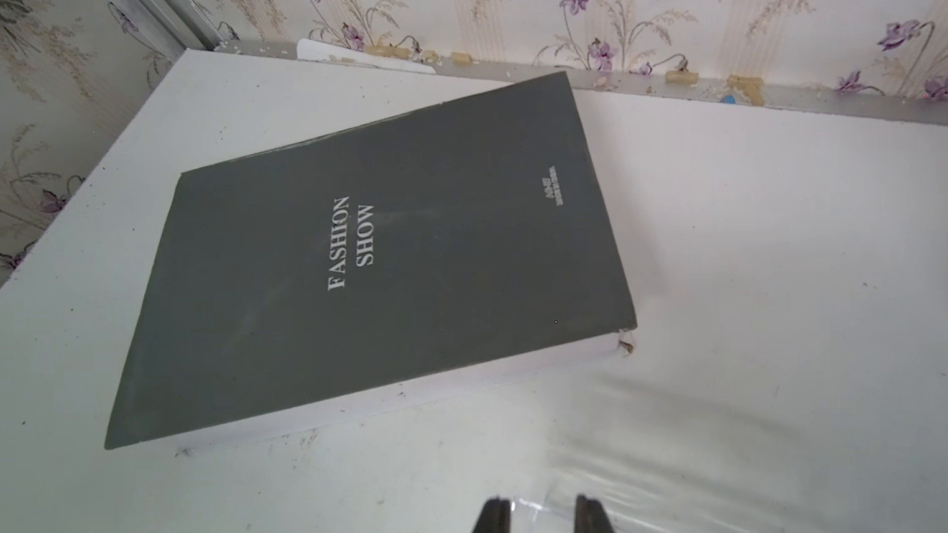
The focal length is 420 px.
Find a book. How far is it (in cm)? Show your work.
Position in the image: (388, 264)
Edges: (133, 333), (604, 208)
Apparent size = sqrt((604 - 133)**2 + (333 - 208)**2) = 487 px
Actual size ~ 26.9 cm
Depth = focal length * actual size / apparent size = 420 * 26.9 / 487 = 23.2 cm
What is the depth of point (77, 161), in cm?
38.2
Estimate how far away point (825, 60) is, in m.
0.30
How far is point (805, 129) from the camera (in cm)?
27.9
